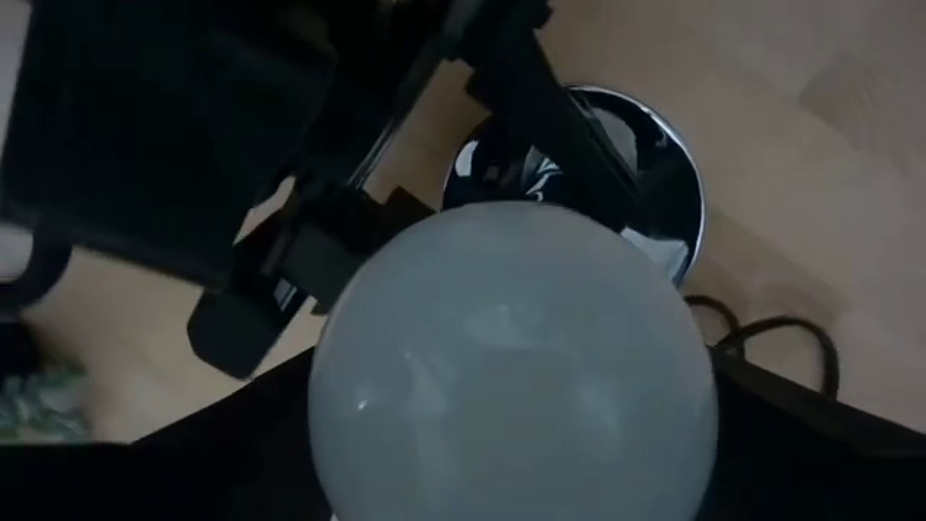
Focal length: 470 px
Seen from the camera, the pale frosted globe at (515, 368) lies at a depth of 6.4cm.
